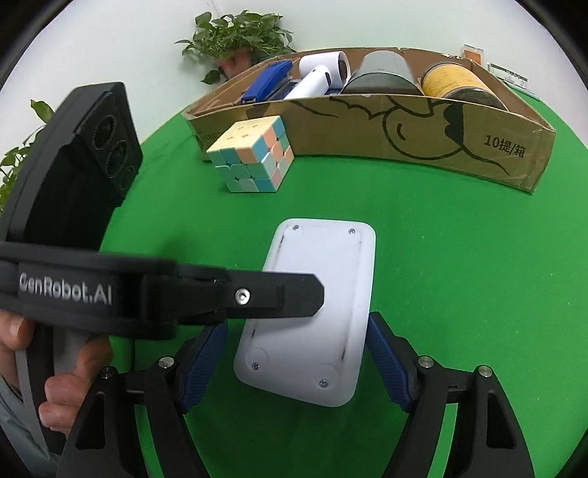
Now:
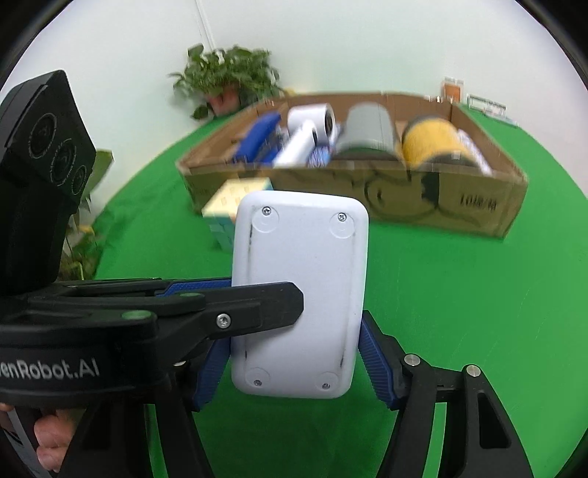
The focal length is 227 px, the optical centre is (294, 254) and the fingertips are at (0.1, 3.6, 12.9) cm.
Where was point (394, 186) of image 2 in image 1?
[414, 118]
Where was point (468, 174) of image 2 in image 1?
[493, 108]
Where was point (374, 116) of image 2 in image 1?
[390, 56]
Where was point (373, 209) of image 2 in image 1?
[393, 145]
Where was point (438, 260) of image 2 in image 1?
[465, 208]
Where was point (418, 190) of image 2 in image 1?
[440, 123]
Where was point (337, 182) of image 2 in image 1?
[352, 112]
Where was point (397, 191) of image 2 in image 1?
[418, 124]
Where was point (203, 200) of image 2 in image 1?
[210, 143]
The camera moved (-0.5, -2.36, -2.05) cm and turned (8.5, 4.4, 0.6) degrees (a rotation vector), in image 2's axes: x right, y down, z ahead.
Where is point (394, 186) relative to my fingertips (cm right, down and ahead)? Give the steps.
Match in image 1: (414, 118)
Lens distortion: too large to triangulate
Estimated depth ~ 16.1 cm
Right of the camera ~ 7.9 cm
Down from the camera ~ -5.3 cm
From the fingertips = (right, down, depth) - fingertips = (7.9, -5.3, 16.1) - (0.1, 3.6, 12.9) = (7.8, -8.9, 3.2) cm
Between the fingers? no
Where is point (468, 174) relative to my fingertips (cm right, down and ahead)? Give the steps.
Match in image 1: (493, 108)
Lens distortion: too large to triangulate
Estimated depth ~ 12.5 cm
Right of the camera ~ 13.1 cm
Down from the camera ~ -6.0 cm
From the fingertips = (right, down, depth) - fingertips = (13.1, -6.0, 12.5) - (0.1, 3.6, 12.9) = (13.0, -9.6, -0.4) cm
Between the fingers? no
